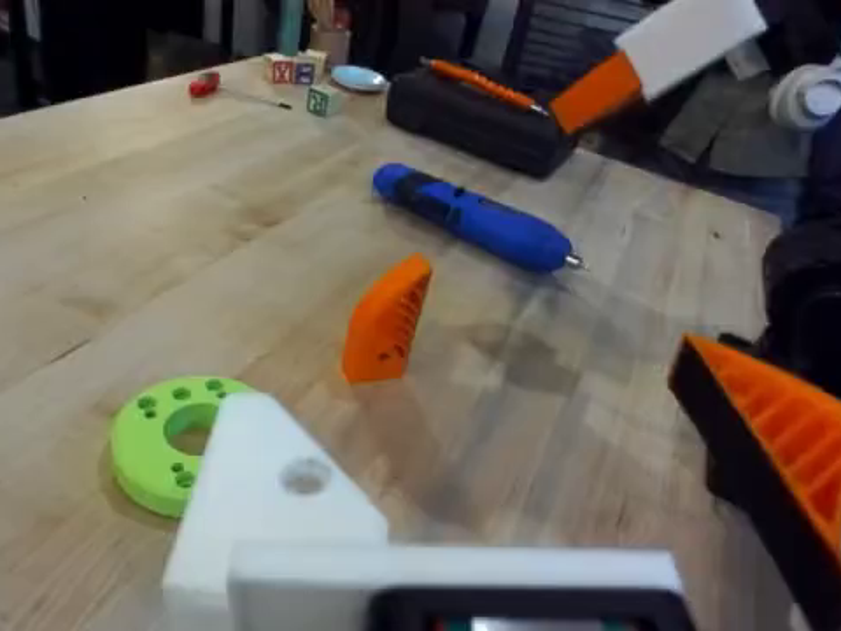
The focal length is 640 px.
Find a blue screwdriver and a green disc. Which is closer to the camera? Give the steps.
Blue screwdriver: at (479, 219), depth ≈ 58.3 cm
Green disc: at (174, 405), depth ≈ 34.7 cm
Compare the depths: 34.7 < 58.3
Closer: green disc
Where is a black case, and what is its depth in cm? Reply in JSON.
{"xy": [440, 107], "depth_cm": 78.9}
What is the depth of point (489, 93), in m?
0.803
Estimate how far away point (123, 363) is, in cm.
39.4
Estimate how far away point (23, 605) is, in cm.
26.8
